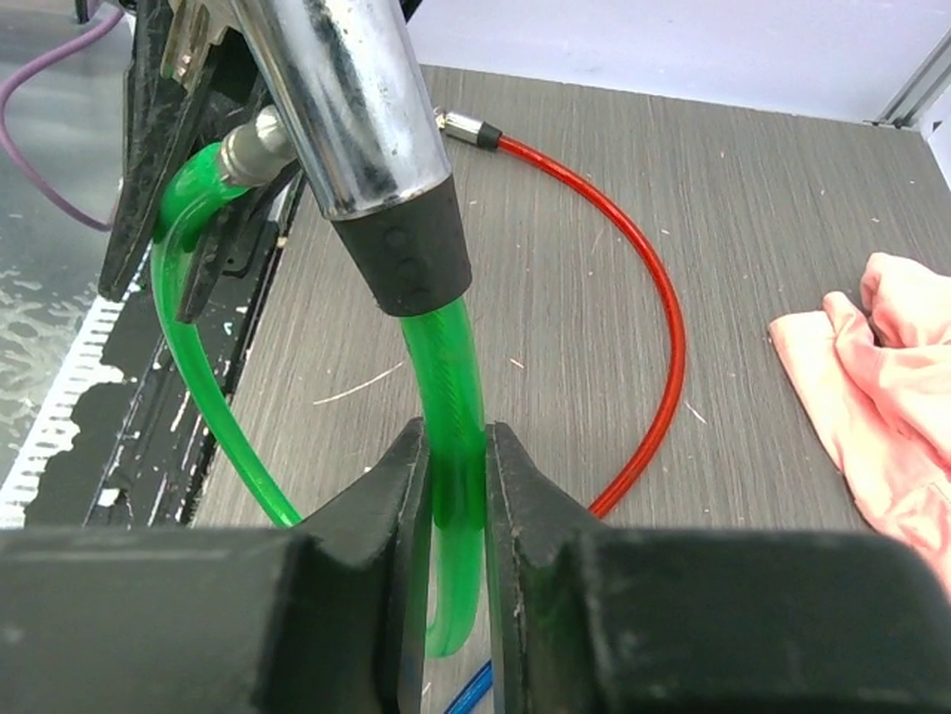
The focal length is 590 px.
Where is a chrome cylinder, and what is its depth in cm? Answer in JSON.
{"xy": [338, 66], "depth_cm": 7.9}
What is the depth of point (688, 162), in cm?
64.6
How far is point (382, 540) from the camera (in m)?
0.074
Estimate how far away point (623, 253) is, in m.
0.570
